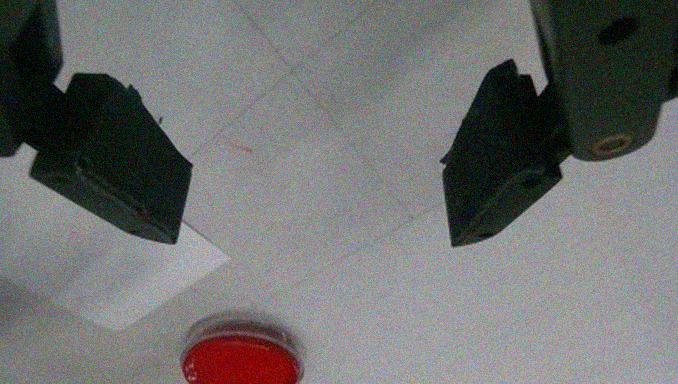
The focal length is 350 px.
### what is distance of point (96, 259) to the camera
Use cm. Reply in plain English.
I'd estimate 18.8 centimeters.

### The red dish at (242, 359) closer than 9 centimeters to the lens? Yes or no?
no

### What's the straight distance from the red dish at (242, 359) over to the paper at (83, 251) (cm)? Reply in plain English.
Roughly 11.2 centimeters.

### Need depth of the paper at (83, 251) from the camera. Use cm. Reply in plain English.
Maybe 18.5 centimeters.

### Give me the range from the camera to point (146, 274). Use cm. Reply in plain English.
About 19.5 centimeters.

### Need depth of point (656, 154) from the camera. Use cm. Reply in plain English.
I'd say 15.8 centimeters.

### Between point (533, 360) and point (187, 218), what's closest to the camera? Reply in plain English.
Point (187, 218) is closer.

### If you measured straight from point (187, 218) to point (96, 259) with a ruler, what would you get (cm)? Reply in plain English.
It's about 6.2 centimeters.

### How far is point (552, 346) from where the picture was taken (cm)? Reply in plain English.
Maybe 24.0 centimeters.

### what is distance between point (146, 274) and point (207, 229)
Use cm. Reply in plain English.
They're about 5.2 centimeters apart.

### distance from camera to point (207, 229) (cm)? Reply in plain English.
About 17.9 centimeters from the camera.

